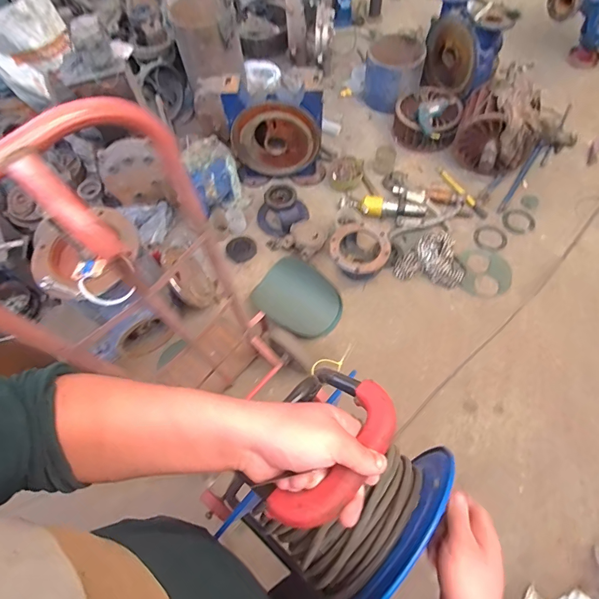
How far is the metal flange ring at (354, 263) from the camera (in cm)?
170.4
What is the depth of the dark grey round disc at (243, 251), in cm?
183.2
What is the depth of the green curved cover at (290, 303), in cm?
172.1
